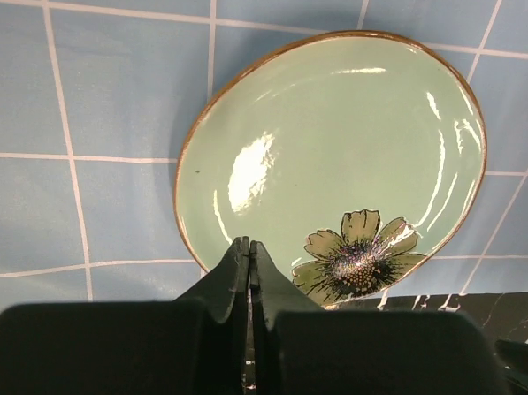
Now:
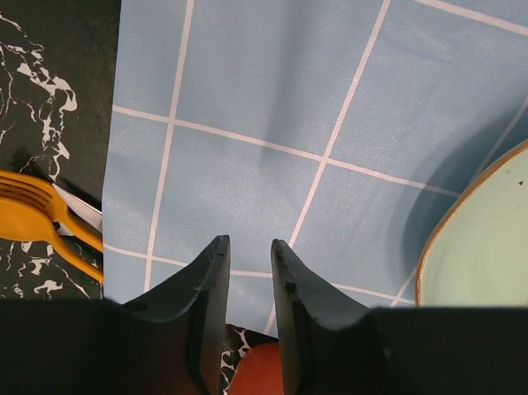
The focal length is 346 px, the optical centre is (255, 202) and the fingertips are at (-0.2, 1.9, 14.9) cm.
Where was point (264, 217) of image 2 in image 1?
[46, 217]
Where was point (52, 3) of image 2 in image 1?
out of view
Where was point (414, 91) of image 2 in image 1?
[113, 83]
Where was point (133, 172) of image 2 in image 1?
out of view
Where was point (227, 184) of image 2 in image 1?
out of view
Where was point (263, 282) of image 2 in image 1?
[69, 274]
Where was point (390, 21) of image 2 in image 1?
[60, 30]
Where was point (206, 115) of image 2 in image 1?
out of view
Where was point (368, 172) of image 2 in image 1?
[113, 159]
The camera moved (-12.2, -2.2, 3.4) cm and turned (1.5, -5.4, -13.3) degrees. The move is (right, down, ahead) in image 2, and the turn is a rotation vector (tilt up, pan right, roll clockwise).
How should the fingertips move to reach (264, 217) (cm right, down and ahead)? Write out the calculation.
Same point in image 1: (46, 217)
Lens distortion: small
Corrected for the turn = (46, 217) rotated by (-1.5, 5.4, 13.3) degrees = (89, 183)
Shift in x = 89 - 264 = -175 px
Pixels from centre = 89 - 255 = -166 px
Depth = (focal length * move right - pixels from centre * move ahead) / shift = (346 * (-12.2) - (-166) * 3.4) / (-175) = (-4221.2 - (-564.4)) / (-175) = -3656.8 / (-175) = 20.9 cm
Right of the camera = (x - centre x) * depth / focal length = (264 - 255) * 20.9 / 346 = 0.5 cm
Down from the camera = (y - centre y) * depth / focal length = (217 - 202) * 20.9 / 346 = 0.9 cm
Offset = (right, down, depth) - fingertips = (0.5, 0.9, 20.9) - (-0.2, 1.9, 14.9) = (0.7, -1.0, 6.0) cm
If I closed now, would that point be between the fingertips? no
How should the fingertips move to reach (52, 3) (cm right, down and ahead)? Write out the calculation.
Same point in image 1: out of view, so can't triangulate
Estimated depth ~ 15.5 cm
Right of the camera ~ -9.2 cm
Down from the camera ~ -9.1 cm
Offset = (right, down, depth) - fingertips = (-9.2, -9.1, 15.5) - (-0.2, 1.9, 14.9) = (-9.0, -11.0, 0.6) cm
If I closed now, would that point be between the fingertips? no
